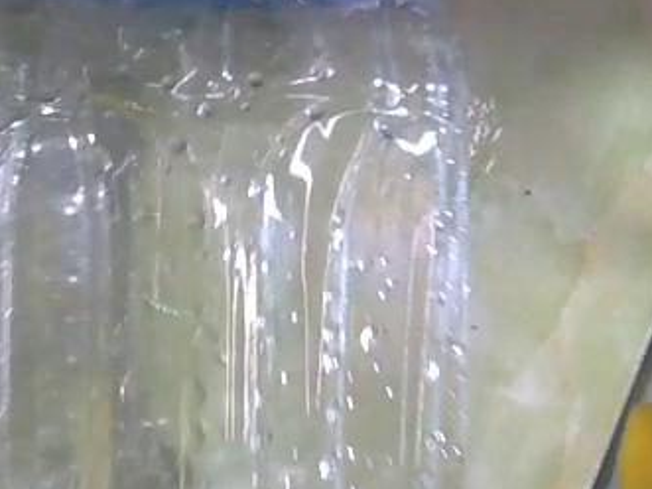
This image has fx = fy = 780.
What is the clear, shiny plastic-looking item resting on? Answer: It is resting on a pale greenish surface with a marbled look.
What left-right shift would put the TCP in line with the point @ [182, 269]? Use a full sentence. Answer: The TCP must translate sideways to align with the point @ [182, 269], by 1.1 centimetres to the left.
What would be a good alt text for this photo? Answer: A blurry close-up of clear, shiny plastic with bright reflections on a pale, marbled surface.
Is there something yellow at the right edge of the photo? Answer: Yes, near the bottom corner.
